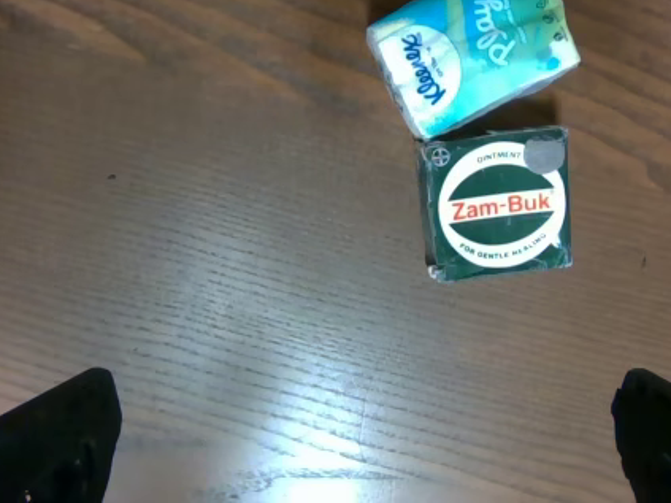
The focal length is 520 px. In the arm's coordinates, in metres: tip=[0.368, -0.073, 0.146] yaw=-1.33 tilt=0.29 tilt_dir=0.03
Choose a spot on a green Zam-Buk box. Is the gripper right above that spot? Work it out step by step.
Green Zam-Buk box: pixel (494, 178)
Going straight down, the gripper lands at: (340, 232)
Gap right in the picture: about 0.066 m
Gap up in the picture: about 0.029 m
Picture right, in the arm's axes = (cos(yaw), sin(yaw)) = (cos(-1.33), sin(-1.33)) = (0.238, -0.971)
Picture up, in the arm's axes = (-sin(yaw), cos(yaw)) = (0.971, 0.238)
Move = gap right * picture right + gap up * picture up = 0.066 * (0.238, -0.971) + 0.029 * (0.971, 0.238) = (0.044, -0.057) m
Target = tip + move = (0.368, -0.073) + (0.044, -0.057) = (0.412, -0.130) m
Length of the move = sqrt(0.044^2 + (-0.057)^2) = 0.072 m
Lined up (within 0.02 m)? 0.072 >= 0.02, so no
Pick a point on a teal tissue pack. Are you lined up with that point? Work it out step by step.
Teal tissue pack: pixel (473, 45)
Going straight down, the gripper lands at: (340, 232)
Gap right in the picture: about 0.051 m
Gap up in the picture: about 0.082 m
Picture right, in the arm's axes = (cos(yaw), sin(yaw)) = (cos(-1.33), sin(-1.33)) = (0.238, -0.971)
Picture up, in the arm's axes = (-sin(yaw), cos(yaw)) = (0.971, 0.238)
Move = gap right * picture right + gap up * picture up = 0.051 * (0.238, -0.971) + 0.082 * (0.971, 0.238) = (0.092, -0.030) m
Target = tip + move = (0.368, -0.073) + (0.092, -0.030) = (0.460, -0.103) m
Length of the move = sqrt(0.092^2 + (-0.030)^2) = 0.097 m
Lined up (within 0.02 m)? 0.097 >= 0.02, so no
